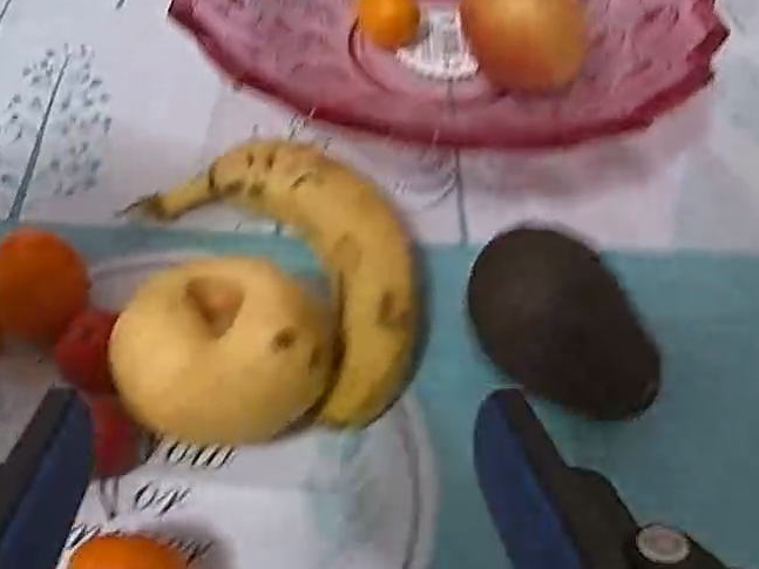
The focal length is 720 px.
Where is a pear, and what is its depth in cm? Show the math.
Position in the image: (217, 351)
Edge pixels: (107, 351), (338, 351)
Apparent size = 338 - 107 = 231 px
Real size ≈ 7.6 cm
Distance from the camera = focal length × real size / apparent size = 720 × 7.6 / 231 = 23.7 cm
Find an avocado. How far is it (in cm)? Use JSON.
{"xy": [563, 339], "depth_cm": 22.4}
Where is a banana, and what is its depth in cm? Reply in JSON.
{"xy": [352, 251], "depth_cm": 27.1}
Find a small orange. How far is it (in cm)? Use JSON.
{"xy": [387, 17], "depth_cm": 35.5}
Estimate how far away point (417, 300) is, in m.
0.287
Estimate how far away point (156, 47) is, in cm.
39.4
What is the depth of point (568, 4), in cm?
30.3
